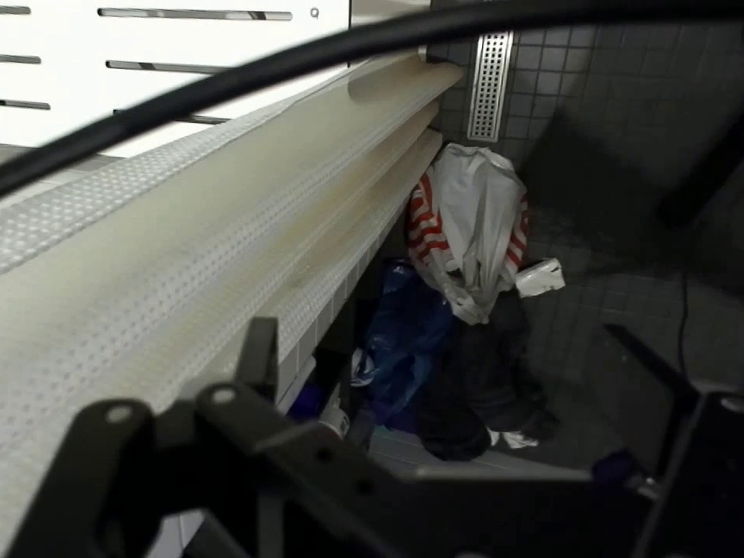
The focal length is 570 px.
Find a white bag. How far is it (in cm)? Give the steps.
Location: (466, 218)
Opposite edges: (430, 284), (512, 167)
Span in pixels = √((512 − 430)² + (284 − 167)²) = 143 px
Actual span ≈ 39.3 cm
Distance = focal length × actual span ÷ span in pixels = 570 × 39.3 ÷ 143 = 156.7 cm
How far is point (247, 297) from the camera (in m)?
0.579
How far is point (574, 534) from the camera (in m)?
0.083
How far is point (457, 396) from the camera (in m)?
1.877
